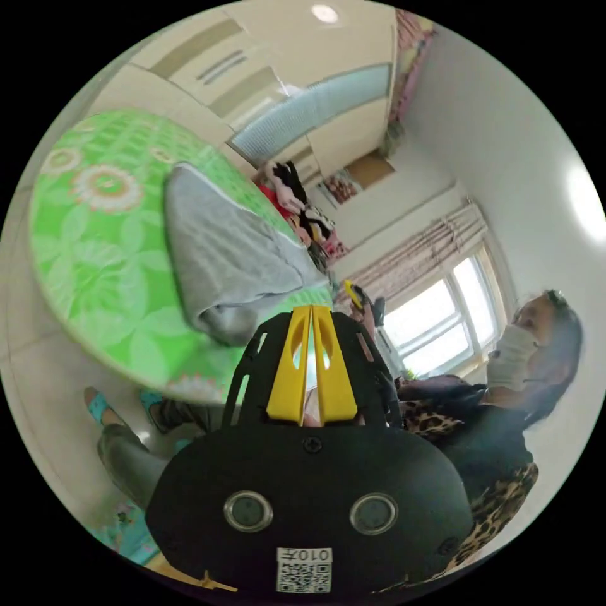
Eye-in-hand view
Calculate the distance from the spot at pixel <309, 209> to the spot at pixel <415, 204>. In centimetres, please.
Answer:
167
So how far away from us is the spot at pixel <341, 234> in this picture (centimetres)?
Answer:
257
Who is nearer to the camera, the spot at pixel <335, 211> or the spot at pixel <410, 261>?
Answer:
spot at pixel <410, 261>
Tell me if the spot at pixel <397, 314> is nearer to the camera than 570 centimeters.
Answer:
yes
